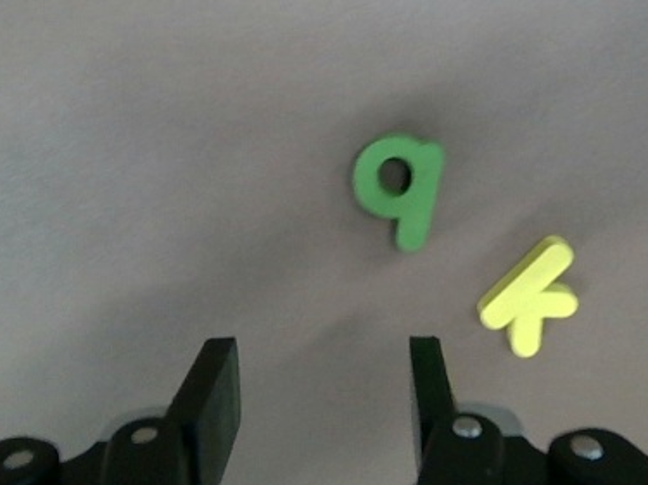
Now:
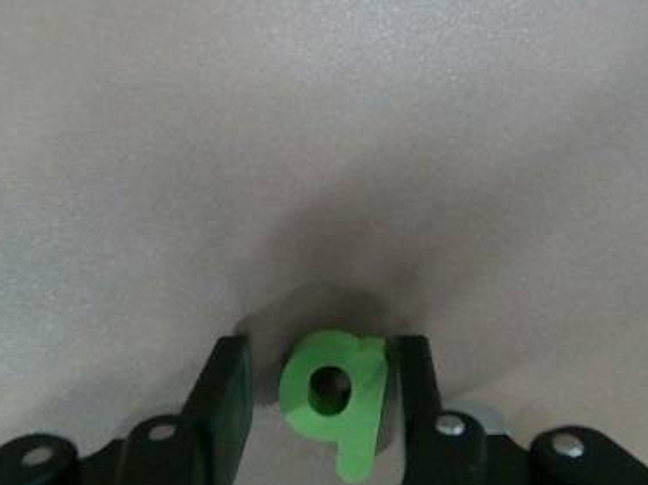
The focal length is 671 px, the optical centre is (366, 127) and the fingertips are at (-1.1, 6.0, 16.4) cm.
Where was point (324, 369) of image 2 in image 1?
[388, 160]
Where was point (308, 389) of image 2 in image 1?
[376, 176]
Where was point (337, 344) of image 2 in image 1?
[398, 144]
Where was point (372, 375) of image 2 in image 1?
[428, 166]
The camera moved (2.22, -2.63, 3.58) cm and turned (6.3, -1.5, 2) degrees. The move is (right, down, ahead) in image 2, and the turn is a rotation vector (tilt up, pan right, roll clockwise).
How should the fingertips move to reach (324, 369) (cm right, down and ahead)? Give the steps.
In image 1: (388, 160)
Lens distortion: small
With the camera's turn undone = (388, 160) rotated by (-6.3, 1.5, -2) degrees = (408, 234)
Parallax in y = 234 - 369 = -135 px
Pixels from centre = 234 - 127 = 107 px
Depth = (focal length * move down - pixels from centre * move ahead) / parallax = (671 * (-2.63) - 107 * 3.58) / (-135) = (-1764.73 - 383.06) / (-135) = -2147.79 / (-135) = 15.9 cm
Right of the camera = (x - centre x) * depth / focal length = (324 - 366) * 15.9 / 671 = -1.0 cm
Down from the camera = (y - centre y) * depth / focal length = (369 - 127) * 15.9 / 671 = 5.7 cm
Offset = (right, down, depth) - fingertips = (-1.0, 5.7, 15.9) - (-1.1, 6.0, 16.4) = (0.1, -0.3, -0.5) cm
Between the fingers? yes
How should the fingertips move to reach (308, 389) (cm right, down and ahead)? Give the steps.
In image 1: (376, 176)
Lens distortion: small
With the camera's turn undone = (376, 176) rotated by (-6.3, 1.5, -2) degrees = (397, 250)
Parallax in y = 250 - 389 = -139 px
Pixels from centre = 250 - 127 = 123 px
Depth = (focal length * move down - pixels from centre * move ahead) / parallax = (671 * (-2.63) - 123 * 3.58) / (-139) = (-1764.73 - 440.34) / (-139) = -2205.07 / (-139) = 15.9 cm
Right of the camera = (x - centre x) * depth / focal length = (308 - 366) * 15.9 / 671 = -1.4 cm
Down from the camera = (y - centre y) * depth / focal length = (389 - 127) * 15.9 / 671 = 6.2 cm
Offset = (right, down, depth) - fingertips = (-1.4, 6.2, 15.9) - (-1.1, 6.0, 16.4) = (-0.3, 0.2, -0.5) cm
Between the fingers? yes
